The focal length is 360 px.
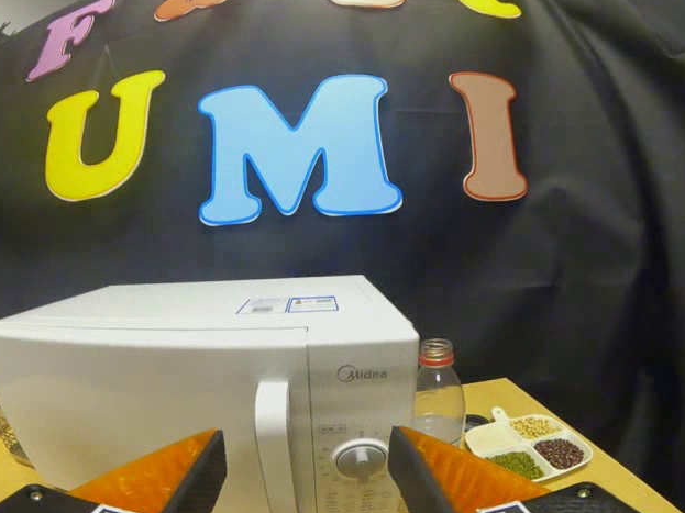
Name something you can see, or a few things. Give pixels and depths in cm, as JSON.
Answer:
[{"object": "red cap", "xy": [437, 360], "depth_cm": 25.0}, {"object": "vertical door handle", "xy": [275, 449], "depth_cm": 18.1}, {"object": "microwave", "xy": [198, 399], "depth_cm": 19.6}]

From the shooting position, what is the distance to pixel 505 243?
0.59m

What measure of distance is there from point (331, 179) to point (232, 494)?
1.708 feet

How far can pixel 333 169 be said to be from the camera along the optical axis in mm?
584

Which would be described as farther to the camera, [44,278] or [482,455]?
[44,278]

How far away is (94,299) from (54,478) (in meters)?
0.24

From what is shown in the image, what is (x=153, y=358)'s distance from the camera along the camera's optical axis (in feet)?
0.63

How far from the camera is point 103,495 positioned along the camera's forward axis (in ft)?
0.21

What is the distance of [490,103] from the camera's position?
580 millimetres

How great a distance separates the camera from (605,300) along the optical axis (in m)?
0.54

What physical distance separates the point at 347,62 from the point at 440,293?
0.51 metres

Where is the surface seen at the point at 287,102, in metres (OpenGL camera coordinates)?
(-0.091, 0.317, -0.583)

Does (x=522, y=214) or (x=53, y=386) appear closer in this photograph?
(x=53, y=386)

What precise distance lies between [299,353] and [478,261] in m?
0.48

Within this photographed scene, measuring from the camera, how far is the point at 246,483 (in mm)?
207

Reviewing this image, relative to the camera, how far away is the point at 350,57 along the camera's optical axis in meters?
0.58

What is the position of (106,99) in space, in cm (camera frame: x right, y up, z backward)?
(-48.2, 40.2, -57.3)

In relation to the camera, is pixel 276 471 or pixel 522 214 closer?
pixel 276 471
